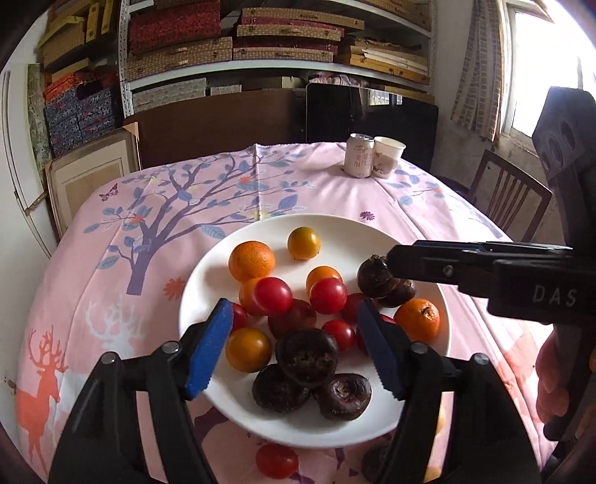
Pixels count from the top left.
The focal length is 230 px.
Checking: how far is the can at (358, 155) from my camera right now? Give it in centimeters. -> 44.9 cm.
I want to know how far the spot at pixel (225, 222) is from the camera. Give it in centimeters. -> 34.0 cm.
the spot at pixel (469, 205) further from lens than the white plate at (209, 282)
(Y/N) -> Y.
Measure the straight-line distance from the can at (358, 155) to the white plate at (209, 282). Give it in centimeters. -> 39.4 cm.
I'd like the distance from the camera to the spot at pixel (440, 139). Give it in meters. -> 1.258 m.
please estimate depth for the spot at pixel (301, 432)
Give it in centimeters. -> 12.0 cm.
